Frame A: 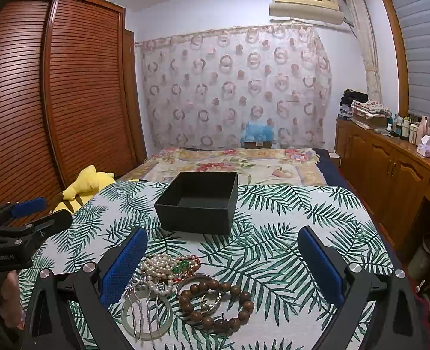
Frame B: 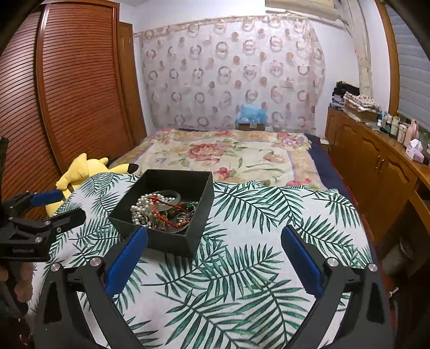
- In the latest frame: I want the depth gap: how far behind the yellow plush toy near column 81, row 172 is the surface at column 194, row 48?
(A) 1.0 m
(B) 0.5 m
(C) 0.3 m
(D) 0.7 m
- (A)
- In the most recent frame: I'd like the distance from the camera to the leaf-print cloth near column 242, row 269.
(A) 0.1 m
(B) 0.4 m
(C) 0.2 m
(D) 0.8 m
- (C)
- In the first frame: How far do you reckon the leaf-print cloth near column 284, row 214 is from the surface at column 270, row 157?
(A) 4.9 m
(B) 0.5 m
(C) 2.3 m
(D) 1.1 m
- (D)
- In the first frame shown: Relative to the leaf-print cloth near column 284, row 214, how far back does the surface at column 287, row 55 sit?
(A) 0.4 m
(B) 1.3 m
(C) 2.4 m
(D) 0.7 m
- (B)
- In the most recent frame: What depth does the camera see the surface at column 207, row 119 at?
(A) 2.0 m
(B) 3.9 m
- (A)
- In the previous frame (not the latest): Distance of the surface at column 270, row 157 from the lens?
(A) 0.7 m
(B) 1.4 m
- (B)
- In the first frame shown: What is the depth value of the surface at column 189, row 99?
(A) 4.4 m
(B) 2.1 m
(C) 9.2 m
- (B)
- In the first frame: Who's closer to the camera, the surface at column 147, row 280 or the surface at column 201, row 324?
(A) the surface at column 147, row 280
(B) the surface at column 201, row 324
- (B)
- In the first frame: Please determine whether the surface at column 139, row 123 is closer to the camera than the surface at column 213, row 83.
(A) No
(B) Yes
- (A)
